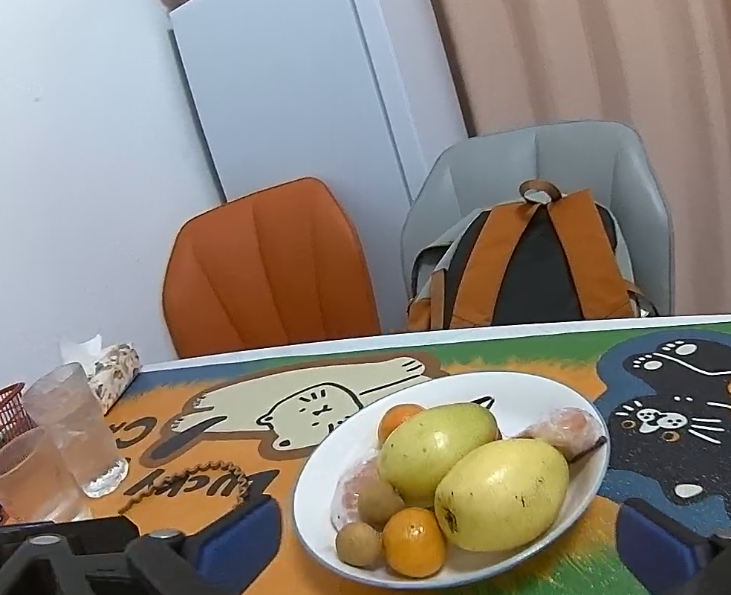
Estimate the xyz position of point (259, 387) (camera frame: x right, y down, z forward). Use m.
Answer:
(-0.124, 0.101, 0.628)

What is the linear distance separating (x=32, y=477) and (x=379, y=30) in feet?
3.358

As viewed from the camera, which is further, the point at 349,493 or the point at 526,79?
the point at 526,79

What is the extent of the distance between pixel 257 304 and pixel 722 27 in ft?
4.533

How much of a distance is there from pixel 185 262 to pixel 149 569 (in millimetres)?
1222

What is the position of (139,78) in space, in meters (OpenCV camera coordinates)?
(-0.555, -0.534, 1.188)

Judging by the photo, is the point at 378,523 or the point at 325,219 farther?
the point at 325,219

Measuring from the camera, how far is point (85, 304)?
3.379 ft

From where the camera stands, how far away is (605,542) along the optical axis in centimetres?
27.1

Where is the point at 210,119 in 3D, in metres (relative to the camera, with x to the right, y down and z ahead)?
(-0.394, -0.448, 1.305)

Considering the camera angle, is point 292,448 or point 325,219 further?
point 325,219

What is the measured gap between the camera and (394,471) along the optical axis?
0.321 m

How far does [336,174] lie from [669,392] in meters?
0.978

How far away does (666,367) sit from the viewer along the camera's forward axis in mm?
407

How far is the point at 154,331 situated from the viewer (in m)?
1.185

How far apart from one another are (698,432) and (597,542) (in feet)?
0.397

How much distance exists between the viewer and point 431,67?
131.0cm

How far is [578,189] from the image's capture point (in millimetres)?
840

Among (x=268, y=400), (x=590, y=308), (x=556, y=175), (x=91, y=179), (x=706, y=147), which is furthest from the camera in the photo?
(x=706, y=147)

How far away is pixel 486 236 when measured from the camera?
84.4 centimetres

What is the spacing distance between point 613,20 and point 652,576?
4.920 feet

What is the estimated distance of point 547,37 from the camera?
4.392 feet

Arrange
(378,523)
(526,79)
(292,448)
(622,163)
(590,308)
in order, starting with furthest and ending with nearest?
1. (526,79)
2. (622,163)
3. (590,308)
4. (292,448)
5. (378,523)
